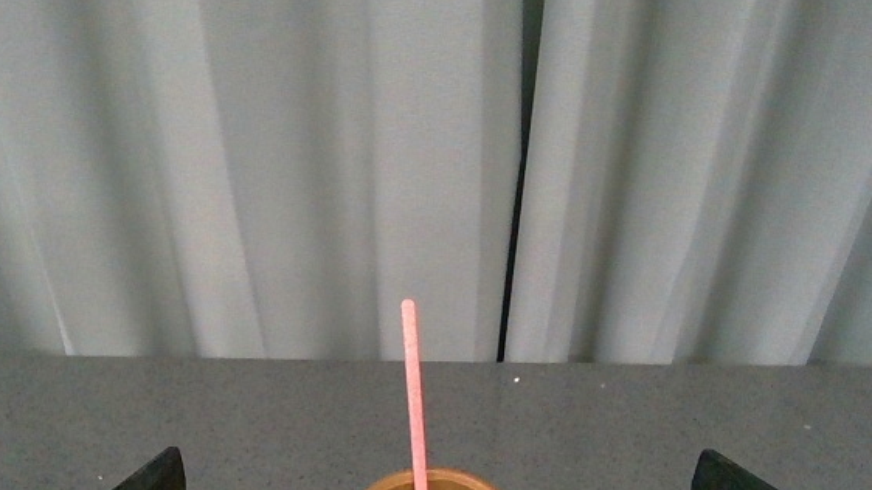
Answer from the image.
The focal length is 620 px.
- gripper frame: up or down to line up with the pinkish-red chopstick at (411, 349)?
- Go down.
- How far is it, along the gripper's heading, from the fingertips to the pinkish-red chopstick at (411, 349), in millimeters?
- Still 182 mm.
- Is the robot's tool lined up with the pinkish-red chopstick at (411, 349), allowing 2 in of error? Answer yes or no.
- No
